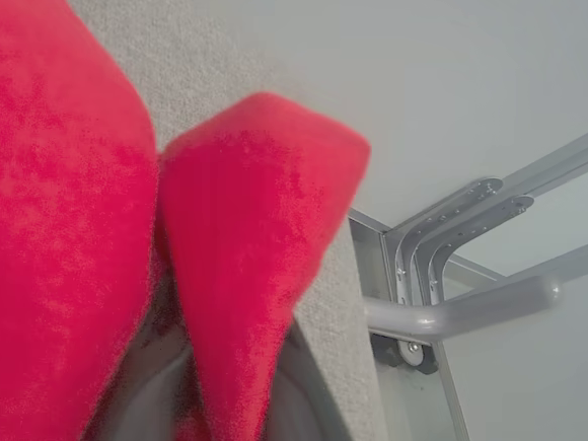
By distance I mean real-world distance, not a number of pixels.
(1) Based on this photo, what's the distance between pixel (414, 221) and pixel (370, 127)?
Solution: 0.20 meters
(2) From where the camera stands, is pixel (386, 32) or pixel (499, 114) closer?
Solution: Pixel (386, 32)
(3) How far does pixel (586, 155) lie from the point of view of this shot?
Solution: 0.62 meters
(4) Pixel (450, 72) is how far from the camera?
Solution: 0.54 meters
(5) what is distance of pixel (135, 24) to the camera
Solution: 0.16 meters
(6) As seen in the photo, which lies farther from the camera: pixel (370, 127) or pixel (414, 221)?
Solution: Pixel (414, 221)
